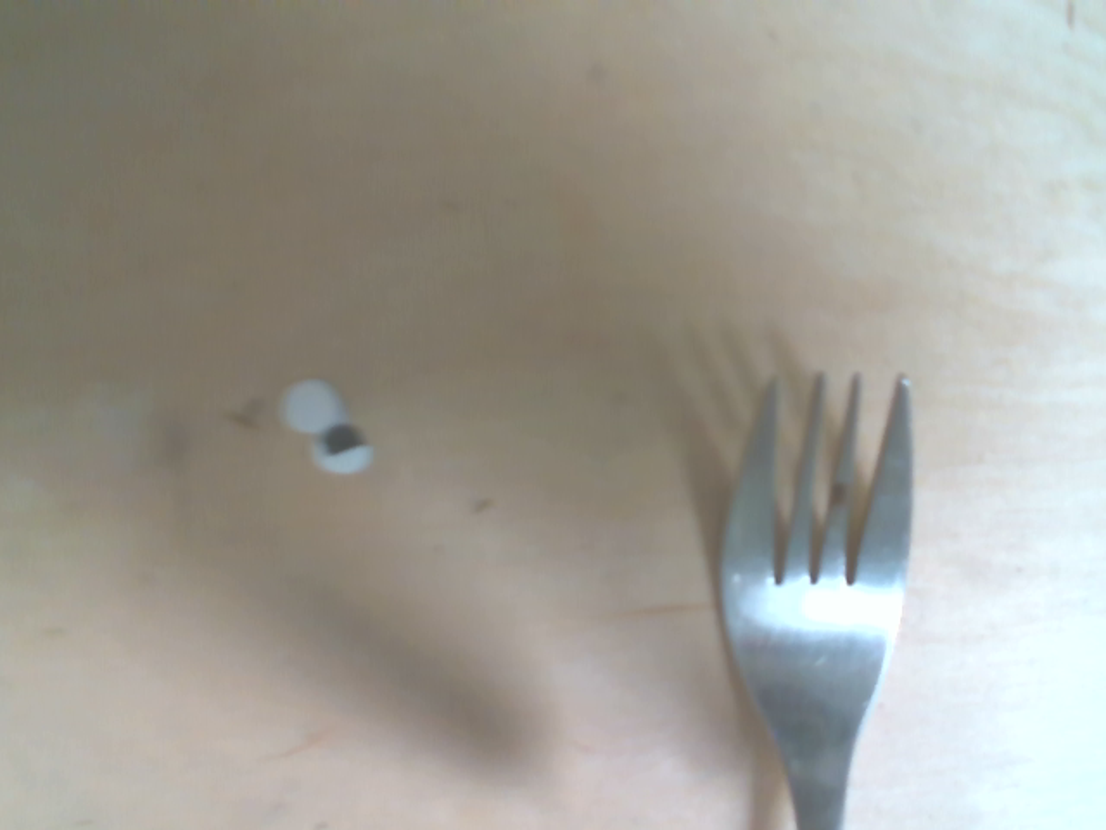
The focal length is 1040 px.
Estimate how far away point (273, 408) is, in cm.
16.8
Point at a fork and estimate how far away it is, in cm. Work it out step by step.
Pixel: (813, 623)
Edges: (721, 595), (900, 606)
Size in the image = √((900 − 721)² + (606 − 595)²) = 179 px
Actual size ≈ 2.8 cm
Distance = focal length × actual size / size in the image = 1040 × 2.8 / 179 = 16.3 cm
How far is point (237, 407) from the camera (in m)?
0.168
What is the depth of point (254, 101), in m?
0.161
